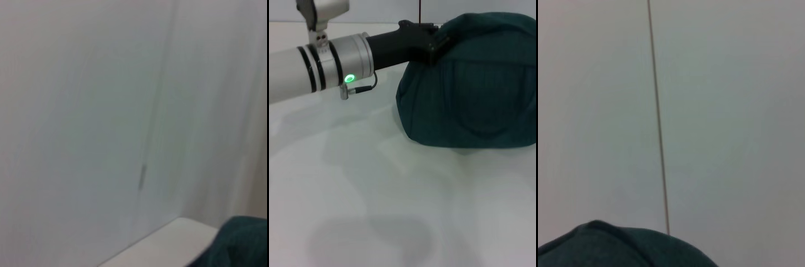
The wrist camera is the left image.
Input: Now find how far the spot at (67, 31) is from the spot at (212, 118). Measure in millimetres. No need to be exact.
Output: 512 millimetres
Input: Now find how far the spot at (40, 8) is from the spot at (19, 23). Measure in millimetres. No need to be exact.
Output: 27 millimetres
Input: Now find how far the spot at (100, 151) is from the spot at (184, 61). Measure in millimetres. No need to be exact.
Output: 243 millimetres
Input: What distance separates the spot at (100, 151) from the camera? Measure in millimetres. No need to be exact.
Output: 428 millimetres
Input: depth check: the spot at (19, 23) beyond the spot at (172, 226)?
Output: nope
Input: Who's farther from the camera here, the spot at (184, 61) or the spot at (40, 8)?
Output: the spot at (184, 61)
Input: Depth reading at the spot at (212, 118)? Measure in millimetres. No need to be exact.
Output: 776 millimetres
